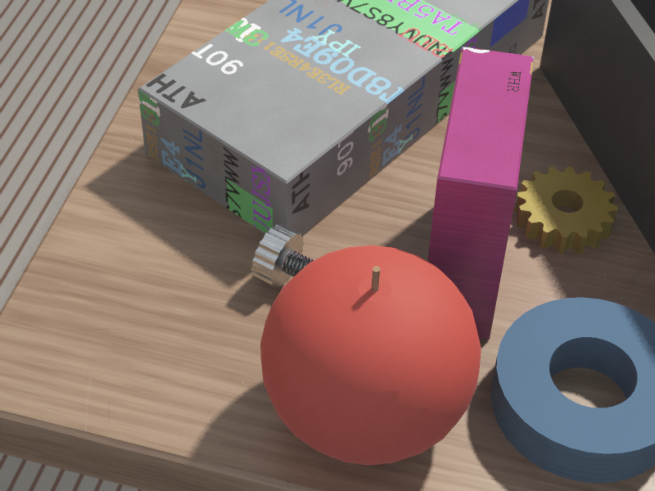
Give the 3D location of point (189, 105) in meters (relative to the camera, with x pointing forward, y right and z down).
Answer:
(0.532, -0.057, -0.058)

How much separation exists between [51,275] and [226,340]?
0.259ft

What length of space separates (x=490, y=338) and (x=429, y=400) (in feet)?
0.29

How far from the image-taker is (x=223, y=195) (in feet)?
1.78

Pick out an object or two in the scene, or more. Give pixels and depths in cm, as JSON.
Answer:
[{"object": "gear", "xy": [561, 223], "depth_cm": 53.2}]

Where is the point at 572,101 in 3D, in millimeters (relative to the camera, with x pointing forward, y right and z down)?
(584, 111, -65)

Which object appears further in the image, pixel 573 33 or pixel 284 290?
pixel 573 33

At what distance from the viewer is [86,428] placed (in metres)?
0.47

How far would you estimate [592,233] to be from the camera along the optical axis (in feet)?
1.74

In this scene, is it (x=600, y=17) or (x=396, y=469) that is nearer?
(x=396, y=469)

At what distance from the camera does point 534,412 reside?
0.46m

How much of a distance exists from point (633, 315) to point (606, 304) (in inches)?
0.43

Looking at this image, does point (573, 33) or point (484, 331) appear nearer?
point (484, 331)

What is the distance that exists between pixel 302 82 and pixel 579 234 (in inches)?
5.17

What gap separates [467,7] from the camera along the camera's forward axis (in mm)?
580

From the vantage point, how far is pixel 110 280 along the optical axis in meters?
0.52

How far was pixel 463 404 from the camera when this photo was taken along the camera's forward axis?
1.436 feet

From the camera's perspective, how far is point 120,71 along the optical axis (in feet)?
6.18
